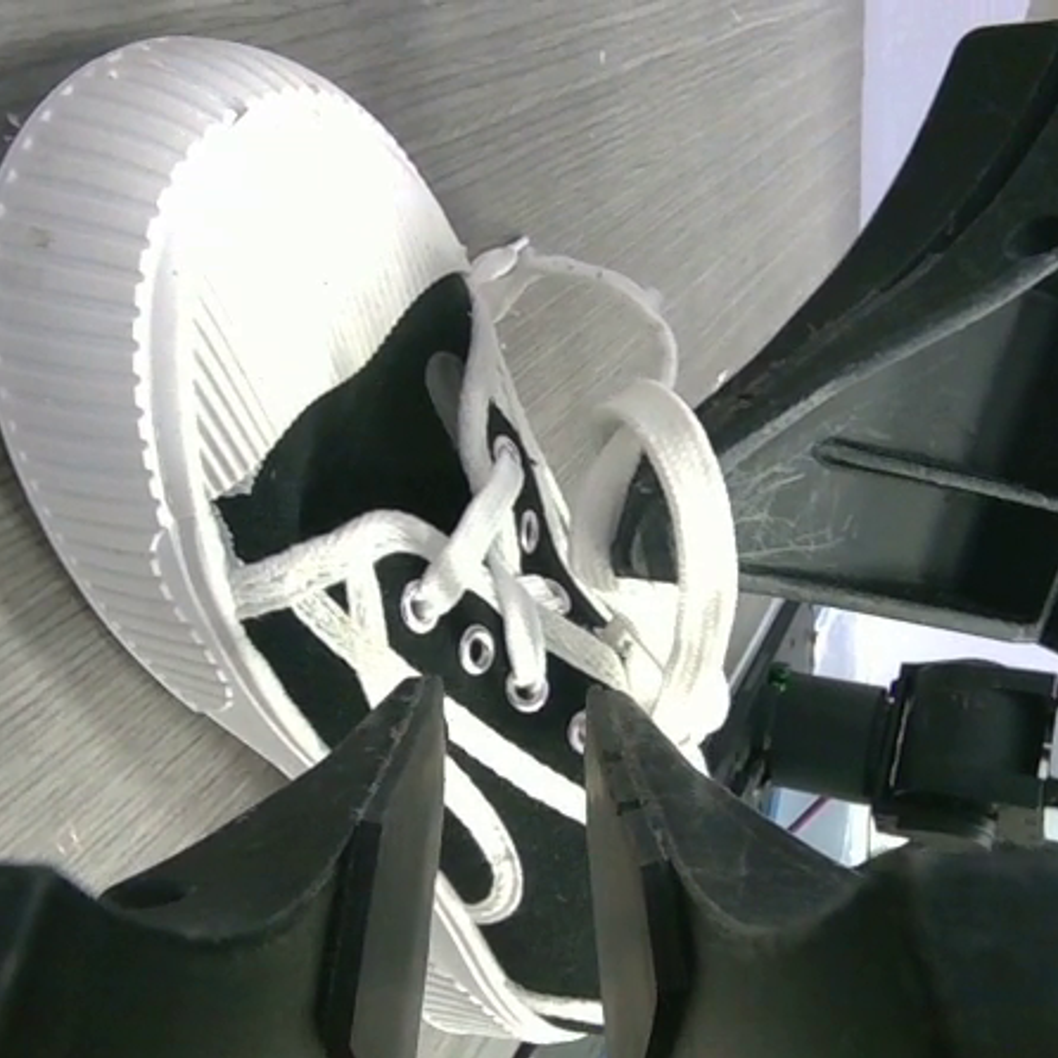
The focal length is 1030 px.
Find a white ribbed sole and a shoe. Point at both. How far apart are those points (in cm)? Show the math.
White ribbed sole: at (214, 226), depth ~ 13.4 cm
Shoe: at (321, 544), depth ~ 15.4 cm
Gap across the image ~ 4.2 cm
Depth gap = 15.4 - 13.4 = 2.0 cm
Straight-line distance = sqrt(gap across the image**2 + depth gap**2) = sqrt(4.2**2 + 2.0**2) = 4.7 cm
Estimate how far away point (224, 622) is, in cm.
15.2
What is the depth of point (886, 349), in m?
0.15
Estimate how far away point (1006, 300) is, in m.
0.15
